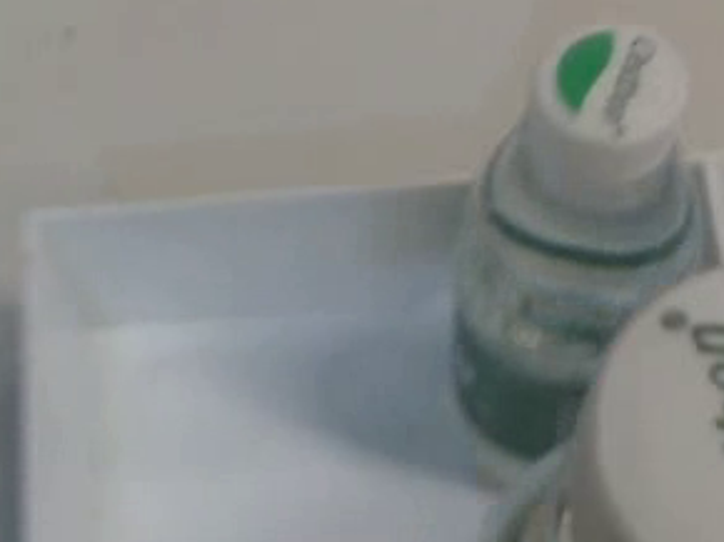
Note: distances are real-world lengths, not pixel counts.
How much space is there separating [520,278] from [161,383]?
6.78 inches

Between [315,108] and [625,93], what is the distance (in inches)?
9.04

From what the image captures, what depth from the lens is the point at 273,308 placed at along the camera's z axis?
499 millimetres

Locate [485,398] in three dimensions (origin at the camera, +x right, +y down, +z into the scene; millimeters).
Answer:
(34, 35, 418)

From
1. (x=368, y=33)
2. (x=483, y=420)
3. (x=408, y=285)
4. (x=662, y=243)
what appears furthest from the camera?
(x=368, y=33)

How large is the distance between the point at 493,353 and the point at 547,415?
28mm

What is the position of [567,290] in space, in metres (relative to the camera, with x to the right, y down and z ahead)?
(0.049, 0.005, 0.359)

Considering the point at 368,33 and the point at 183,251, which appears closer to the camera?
the point at 183,251

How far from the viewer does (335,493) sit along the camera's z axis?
18.77 inches

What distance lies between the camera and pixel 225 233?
0.46 meters

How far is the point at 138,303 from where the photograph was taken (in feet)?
1.61

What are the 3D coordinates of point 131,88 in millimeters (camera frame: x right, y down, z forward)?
(-82, -65, 546)

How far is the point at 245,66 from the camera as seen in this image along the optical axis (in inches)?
21.61

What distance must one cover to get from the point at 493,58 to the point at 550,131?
22.5 cm

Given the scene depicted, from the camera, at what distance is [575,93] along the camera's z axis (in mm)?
325

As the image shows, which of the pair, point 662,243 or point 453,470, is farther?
point 453,470

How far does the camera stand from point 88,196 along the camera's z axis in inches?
20.78

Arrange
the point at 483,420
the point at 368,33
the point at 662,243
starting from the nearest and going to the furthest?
the point at 662,243
the point at 483,420
the point at 368,33

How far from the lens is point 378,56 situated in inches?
21.60

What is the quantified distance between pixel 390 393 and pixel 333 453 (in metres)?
0.03

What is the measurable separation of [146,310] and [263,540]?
0.281 ft

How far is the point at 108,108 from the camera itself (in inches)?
21.38

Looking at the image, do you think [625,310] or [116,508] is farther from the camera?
[116,508]
